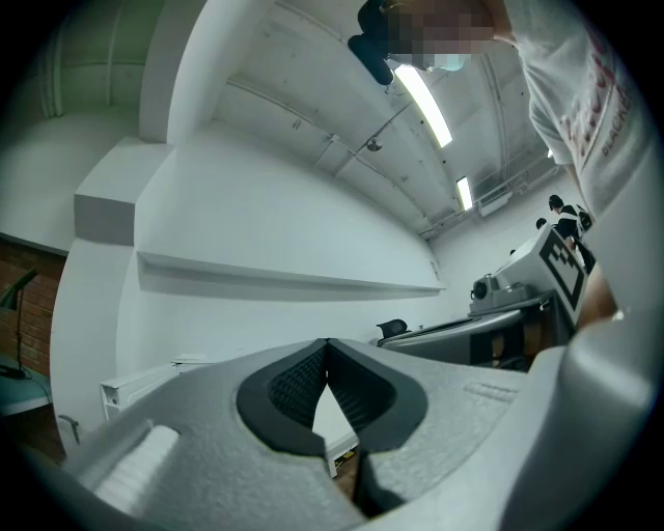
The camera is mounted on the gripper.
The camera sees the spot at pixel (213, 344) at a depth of 0.66 metres.
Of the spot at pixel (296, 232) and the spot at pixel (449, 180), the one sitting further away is the spot at pixel (449, 180).
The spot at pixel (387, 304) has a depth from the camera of 1.80 metres.
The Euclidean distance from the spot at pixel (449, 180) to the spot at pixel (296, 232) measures 3.45 metres.
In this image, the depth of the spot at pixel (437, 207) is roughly 3.28 metres.
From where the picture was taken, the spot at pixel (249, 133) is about 1.35 metres away.
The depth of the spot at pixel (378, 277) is 1.62 metres.
